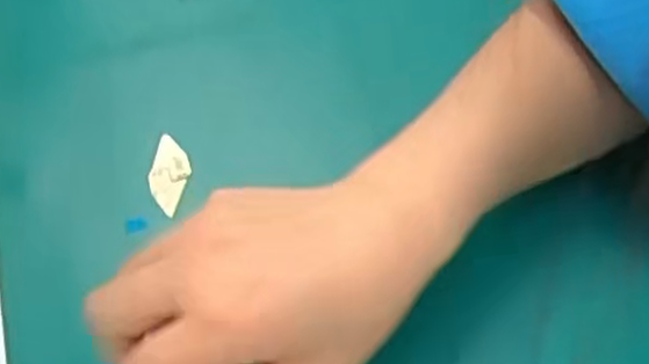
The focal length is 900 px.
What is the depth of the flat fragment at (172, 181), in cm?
42.3
